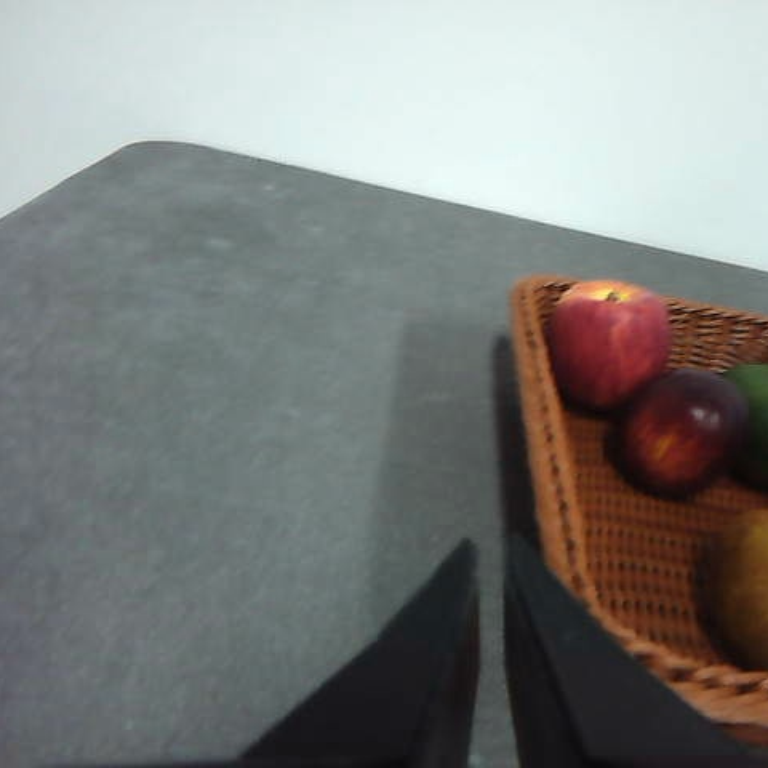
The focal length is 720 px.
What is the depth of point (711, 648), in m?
0.291
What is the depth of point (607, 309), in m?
0.387
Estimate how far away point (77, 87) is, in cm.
65.4
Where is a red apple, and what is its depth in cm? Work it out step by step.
Location: (610, 335)
Edges: (608, 280), (608, 408)
Apparent size = 408 - 280 = 128 px
Real size ≈ 7.3 cm
Distance from the camera = focal length · real size / apparent size = 720 · 7.3 / 128 = 41.1 cm
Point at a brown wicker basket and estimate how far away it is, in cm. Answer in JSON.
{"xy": [624, 548], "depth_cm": 32.8}
